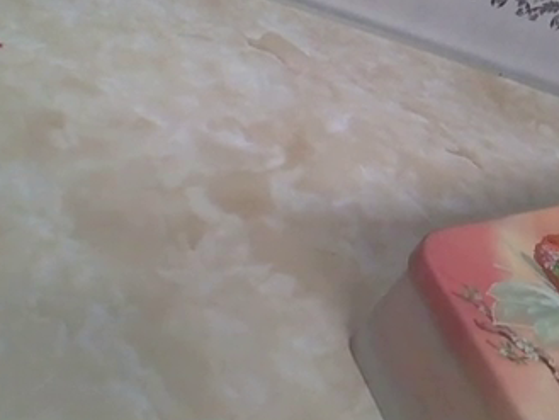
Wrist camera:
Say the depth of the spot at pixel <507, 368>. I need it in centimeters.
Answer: 24.8 cm.
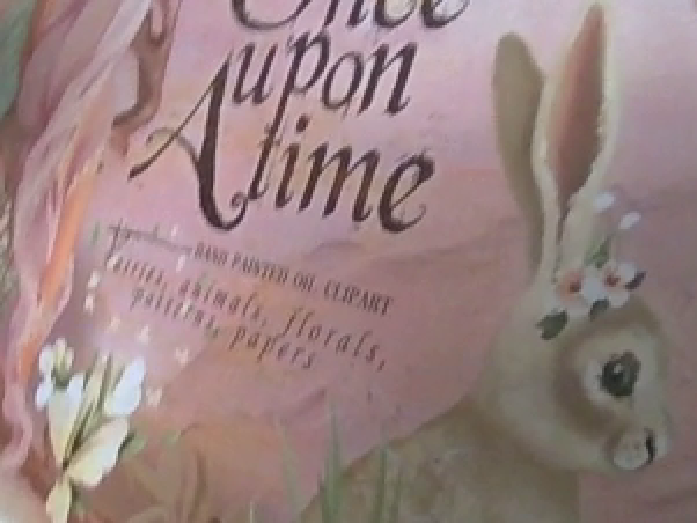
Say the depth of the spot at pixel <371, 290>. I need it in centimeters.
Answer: 11.7 cm.
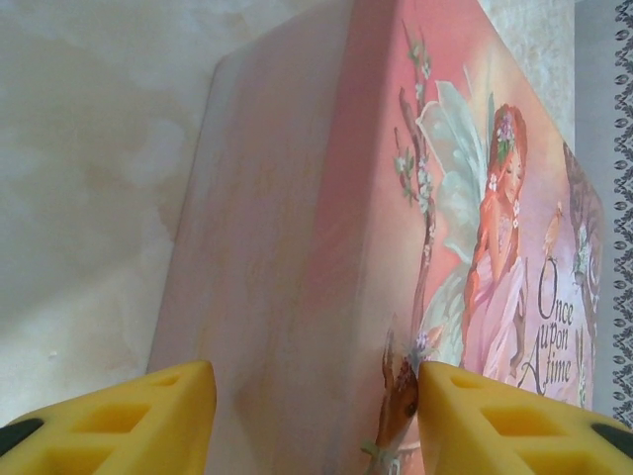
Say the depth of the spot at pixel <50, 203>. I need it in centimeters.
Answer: 11.1 cm.
